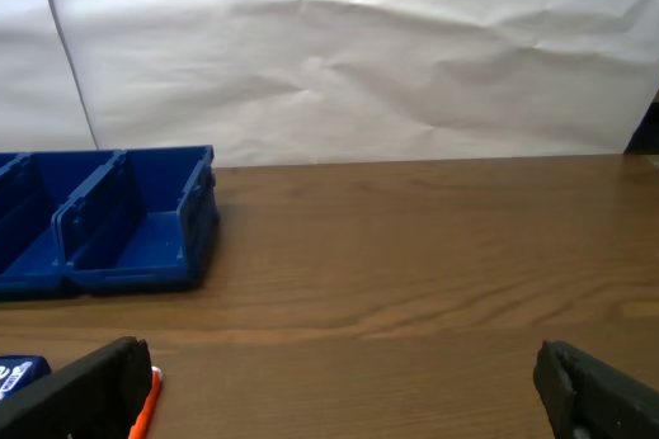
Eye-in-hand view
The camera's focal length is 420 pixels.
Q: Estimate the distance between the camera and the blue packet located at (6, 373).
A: 10.3 inches
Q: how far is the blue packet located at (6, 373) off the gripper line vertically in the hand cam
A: 5.5 inches down
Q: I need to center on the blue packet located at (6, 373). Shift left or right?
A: left
